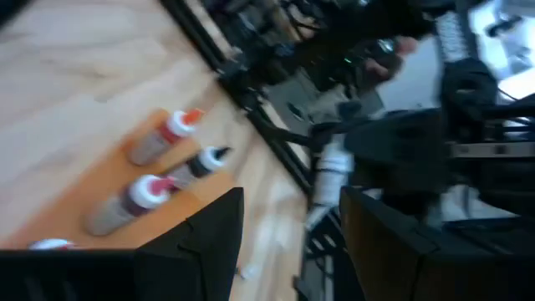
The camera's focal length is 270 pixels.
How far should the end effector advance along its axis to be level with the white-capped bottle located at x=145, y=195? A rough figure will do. About 12 centimetres.
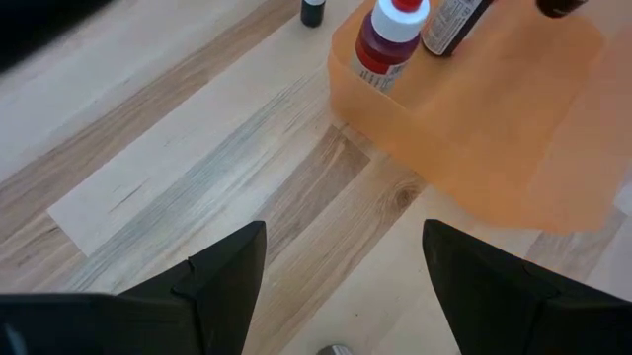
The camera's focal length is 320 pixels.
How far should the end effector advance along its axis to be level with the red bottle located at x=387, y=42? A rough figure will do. About 9 centimetres.
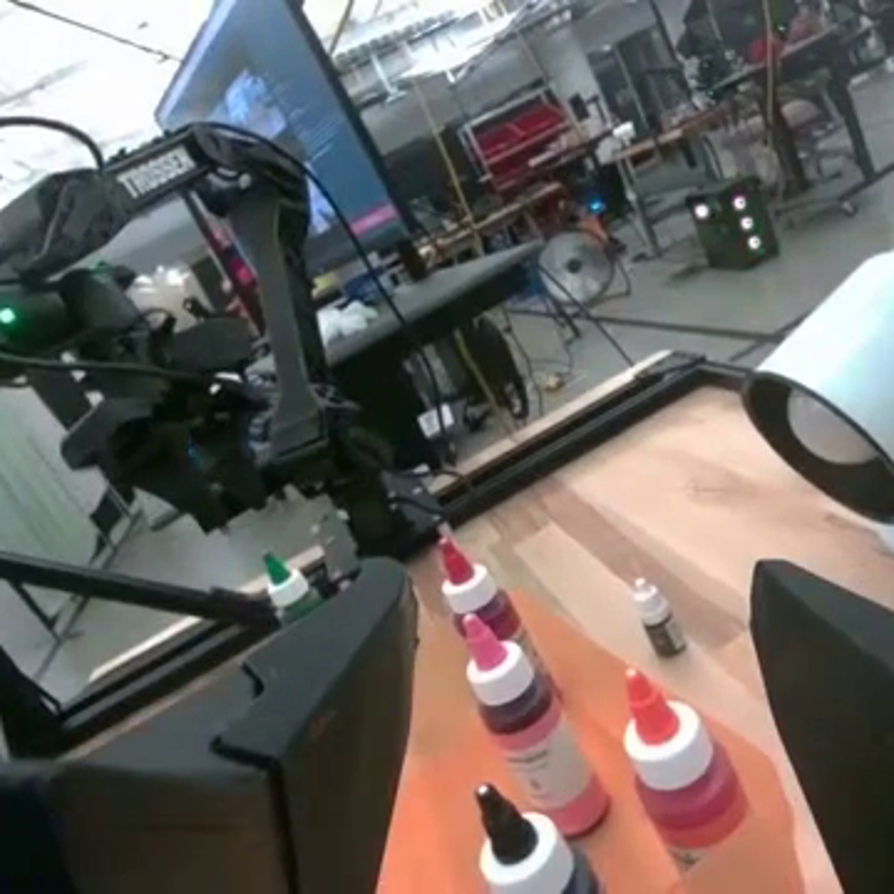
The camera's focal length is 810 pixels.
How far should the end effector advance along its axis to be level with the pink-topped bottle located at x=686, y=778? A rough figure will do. About 12 centimetres.
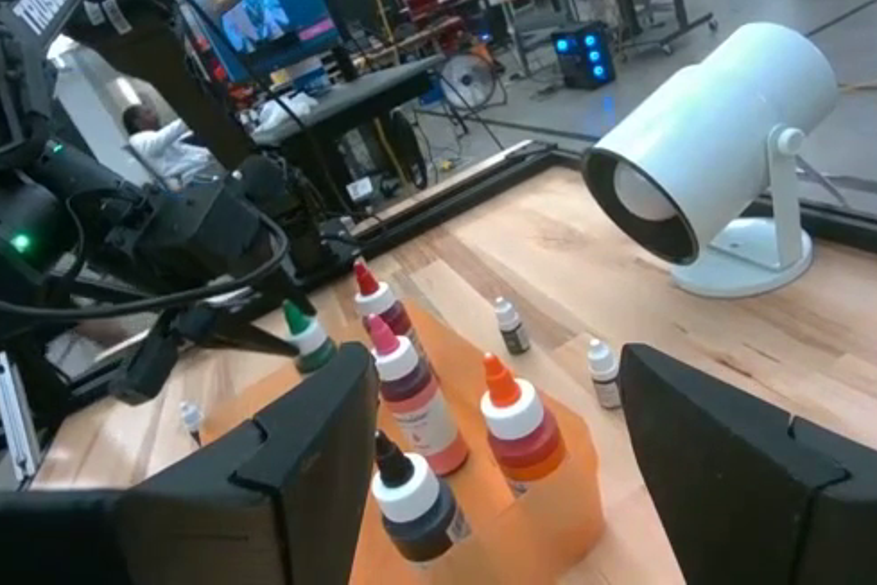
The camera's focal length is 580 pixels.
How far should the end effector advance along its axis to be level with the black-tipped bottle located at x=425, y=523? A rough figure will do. About 10 centimetres.
